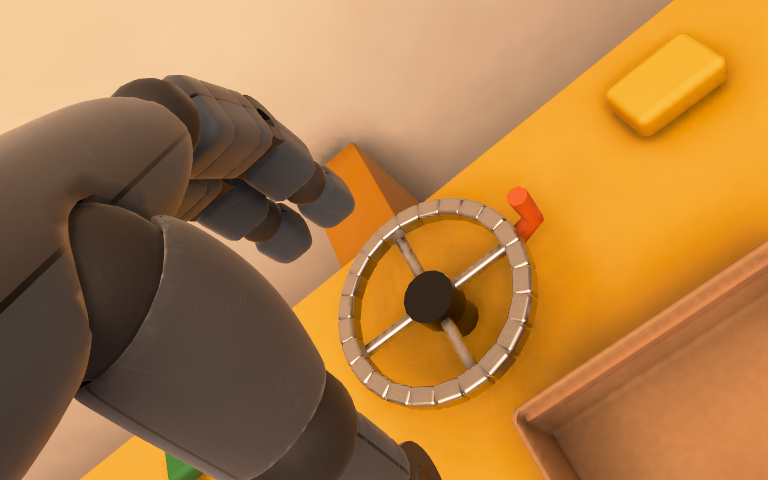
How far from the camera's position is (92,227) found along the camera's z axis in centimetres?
6.7

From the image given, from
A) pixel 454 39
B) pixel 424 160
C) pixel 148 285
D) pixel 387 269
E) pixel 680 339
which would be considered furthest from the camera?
pixel 424 160

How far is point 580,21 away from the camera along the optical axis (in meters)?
0.611

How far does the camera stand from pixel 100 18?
432 mm

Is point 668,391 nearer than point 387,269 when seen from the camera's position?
Yes

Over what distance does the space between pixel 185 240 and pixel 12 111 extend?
0.484 metres

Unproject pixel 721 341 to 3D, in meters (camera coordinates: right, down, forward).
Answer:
(0.170, 0.051, 0.281)

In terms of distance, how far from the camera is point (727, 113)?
0.329 m

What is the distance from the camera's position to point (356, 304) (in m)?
0.368

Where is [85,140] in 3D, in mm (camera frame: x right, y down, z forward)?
(-42, -14, 78)

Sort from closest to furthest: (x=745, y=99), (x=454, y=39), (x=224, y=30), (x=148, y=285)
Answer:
1. (x=148, y=285)
2. (x=745, y=99)
3. (x=224, y=30)
4. (x=454, y=39)

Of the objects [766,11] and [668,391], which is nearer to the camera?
[668,391]

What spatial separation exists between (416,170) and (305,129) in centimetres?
16.1

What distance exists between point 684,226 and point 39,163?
326mm

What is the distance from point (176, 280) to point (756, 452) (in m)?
0.286

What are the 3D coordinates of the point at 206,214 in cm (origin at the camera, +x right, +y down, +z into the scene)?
(-5.1, -0.7, 15.9)

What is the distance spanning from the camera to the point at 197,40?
18.55 inches

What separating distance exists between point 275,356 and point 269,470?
1.9 cm

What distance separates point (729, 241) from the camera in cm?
30.0

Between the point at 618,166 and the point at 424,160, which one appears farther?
the point at 424,160

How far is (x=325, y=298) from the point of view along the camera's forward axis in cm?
44.4

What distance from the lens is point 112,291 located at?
6.5cm

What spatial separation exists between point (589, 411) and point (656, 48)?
242mm
